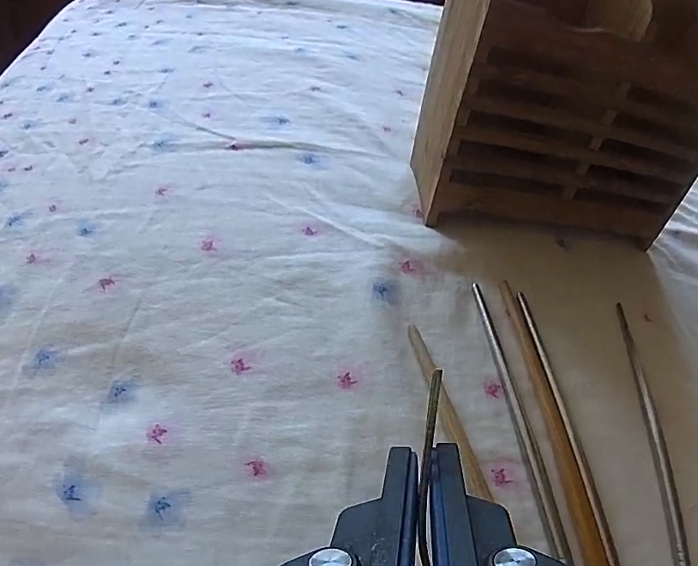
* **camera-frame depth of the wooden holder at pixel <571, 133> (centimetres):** 21.8
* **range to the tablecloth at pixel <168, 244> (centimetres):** 22.0
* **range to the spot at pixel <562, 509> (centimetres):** 16.1
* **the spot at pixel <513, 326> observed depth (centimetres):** 21.6
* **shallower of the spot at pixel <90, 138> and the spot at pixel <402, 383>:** spot at pixel <402, 383>
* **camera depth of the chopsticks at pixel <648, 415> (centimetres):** 19.3
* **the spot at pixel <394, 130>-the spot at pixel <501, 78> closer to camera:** spot at pixel <501, 78>
